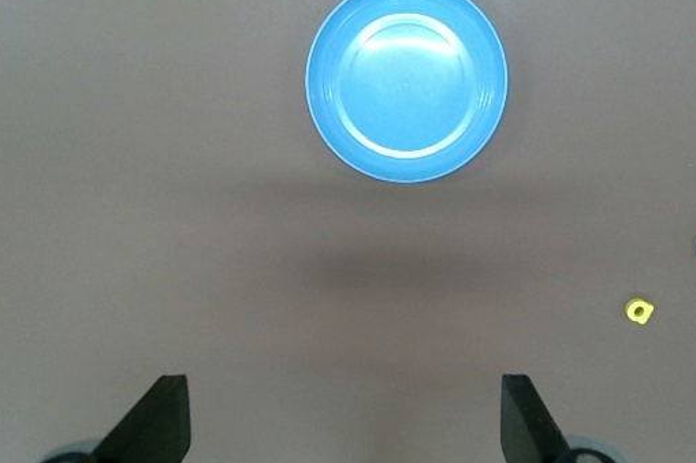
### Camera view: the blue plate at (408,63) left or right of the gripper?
Right, that's it.

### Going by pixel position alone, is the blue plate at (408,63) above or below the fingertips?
In the picture, the blue plate at (408,63) is above the fingertips.

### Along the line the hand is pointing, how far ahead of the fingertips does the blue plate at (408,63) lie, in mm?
386 mm or so.

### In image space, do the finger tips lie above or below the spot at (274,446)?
In the picture, the finger tips are above the spot at (274,446).

